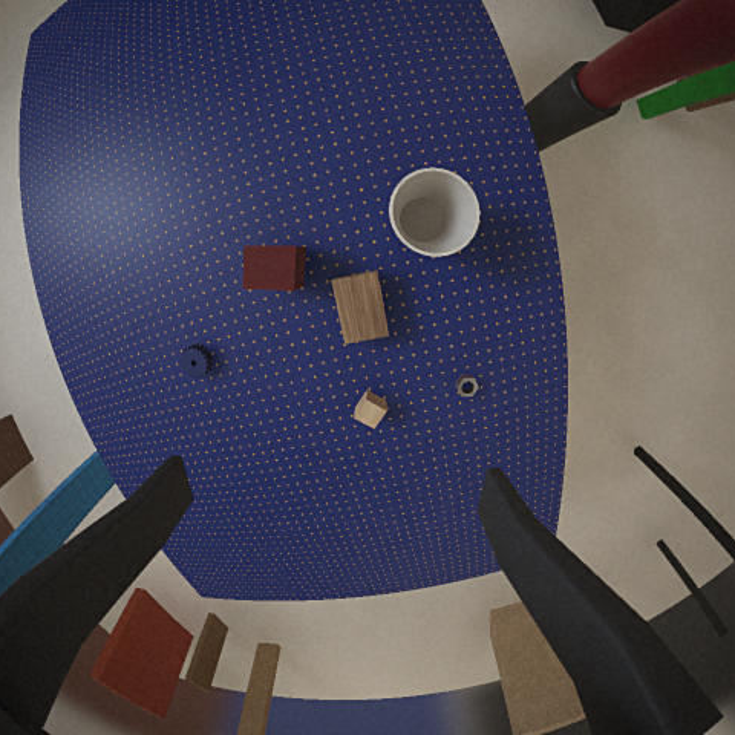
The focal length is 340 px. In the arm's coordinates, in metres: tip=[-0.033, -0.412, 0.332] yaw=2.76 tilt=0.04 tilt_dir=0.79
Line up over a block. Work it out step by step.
Block: at (360, 307)
Where the gripper would land: (362, 310)
Error right in the picture ~ -0.002 m
Error up in the picture ~ 0.005 m
Picture right, in the arm's axes = (cos(yaw), sin(yaw)) = (cos(2.76), sin(2.76)) = (-0.928, 0.372)
Picture up, in the arm's axes = (-sin(yaw), cos(yaw)) = (-0.372, -0.928)
Move = error right * picture right + error up * picture up = -0.002 * (-0.928, 0.372) + 0.005 * (-0.372, -0.928) = (0.000, -0.005) m
Target = tip + move = (-0.033, -0.412) + (0.000, -0.005) = (-0.033, -0.417) m
Length of the move = sqrt(0.000**2 + (-0.005)**2) = 0.005 m
Lined up before the move (within 0.02 m)? 0.005 < 0.02, so yes
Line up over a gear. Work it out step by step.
Gear: at (196, 360)
Where the gripper would land: (362, 310)
Error right in the picture ~ -0.218 m
Error up in the picture ~ -0.069 m
Picture right, in the arm's axes = (cos(yaw), sin(yaw)) = (cos(2.76), sin(2.76)) = (-0.928, 0.372)
Picture up, in the arm's axes = (-sin(yaw), cos(yaw)) = (-0.372, -0.928)
Move = error right * picture right + error up * picture up = -0.218 * (-0.928, 0.372) + (-0.069) * (-0.372, -0.928) = (0.228, -0.017) m
Target = tip + move = (-0.033, -0.412) + (0.228, -0.017) = (0.195, -0.429) m
Length of the move = sqrt(0.228**2 + (-0.017)**2) = 0.229 m
Lined up before the move (within 0.02 m)? 0.229 >= 0.02, so no
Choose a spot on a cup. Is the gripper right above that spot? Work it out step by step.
Cup: at (434, 212)
Where the gripper would land: (362, 310)
Error right in the picture ~ 0.078 m
Error up in the picture ~ 0.117 m
Picture right, in the arm's axes = (cos(yaw), sin(yaw)) = (cos(2.76), sin(2.76)) = (-0.928, 0.372)
Picture up, in the arm's axes = (-sin(yaw), cos(yaw)) = (-0.372, -0.928)
Move = error right * picture right + error up * picture up = 0.078 * (-0.928, 0.372) + 0.117 * (-0.372, -0.928) = (-0.116, -0.080) m
Target = tip + move = (-0.033, -0.412) + (-0.116, -0.080) = (-0.149, -0.492) m
Length of the move = sqrt((-0.116)**2 + (-0.080)**2) = 0.141 m
Lined up (within 0.02 m)? 0.141 >= 0.02, so no
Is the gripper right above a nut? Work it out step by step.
Nut: at (466, 391)
Where the gripper would land: (362, 310)
Error right in the picture ~ 0.138 m
Error up in the picture ~ -0.104 m
Picture right, in the arm's axes = (cos(yaw), sin(yaw)) = (cos(2.76), sin(2.76)) = (-0.928, 0.372)
Picture up, in the arm's axes = (-sin(yaw), cos(yaw)) = (-0.372, -0.928)
Move = error right * picture right + error up * picture up = 0.138 * (-0.928, 0.372) + (-0.104) * (-0.372, -0.928) = (-0.089, 0.148) m
Target = tip + move = (-0.033, -0.412) + (-0.089, 0.148) = (-0.122, -0.264) m
Length of the move = sqrt((-0.089)**2 + 0.148**2) = 0.173 m
Lined up (within 0.02 m)? 0.173 >= 0.02, so no
